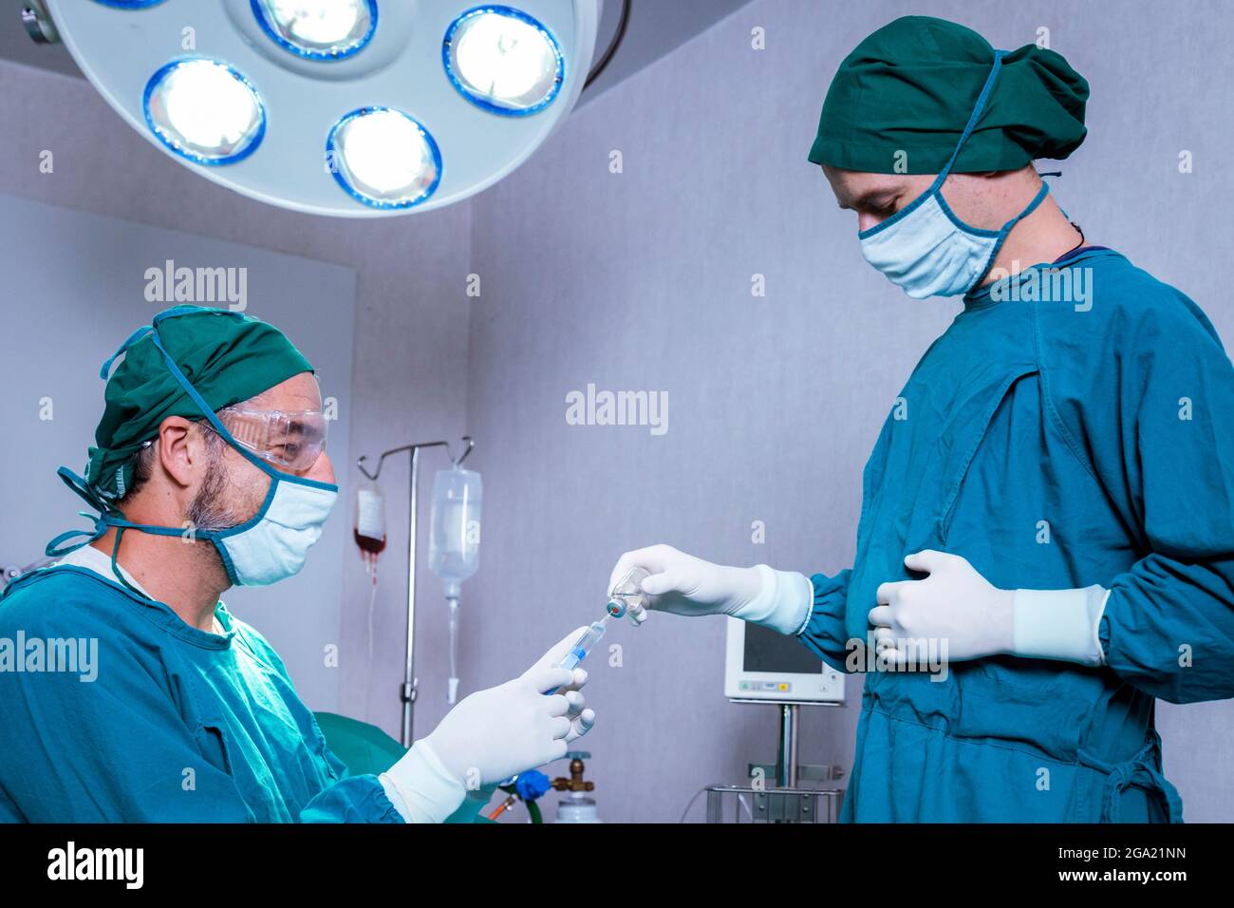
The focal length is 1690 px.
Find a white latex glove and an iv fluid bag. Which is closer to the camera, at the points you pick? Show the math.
White latex glove: pixel (983, 617), depth ≈ 176.4 cm
Iv fluid bag: pixel (456, 528), depth ≈ 401.8 cm
Depths: 176.4 < 401.8
Closer: white latex glove
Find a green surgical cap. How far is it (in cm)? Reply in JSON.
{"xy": [941, 101], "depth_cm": 188.7}
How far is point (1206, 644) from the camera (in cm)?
167.3
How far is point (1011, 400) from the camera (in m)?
1.830
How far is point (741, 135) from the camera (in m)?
3.460
